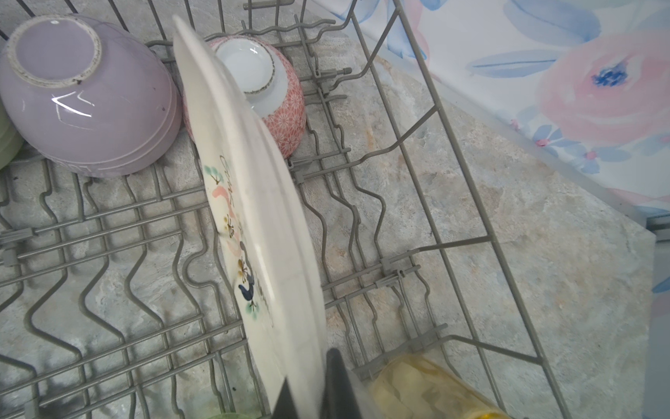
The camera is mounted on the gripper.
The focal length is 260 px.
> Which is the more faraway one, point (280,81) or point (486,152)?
point (486,152)
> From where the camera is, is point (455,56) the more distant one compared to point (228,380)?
yes
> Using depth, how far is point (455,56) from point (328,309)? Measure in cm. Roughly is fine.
31 cm
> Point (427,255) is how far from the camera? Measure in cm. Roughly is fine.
28 cm
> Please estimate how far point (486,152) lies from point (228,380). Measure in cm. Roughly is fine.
36 cm
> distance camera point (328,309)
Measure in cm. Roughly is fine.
24 cm
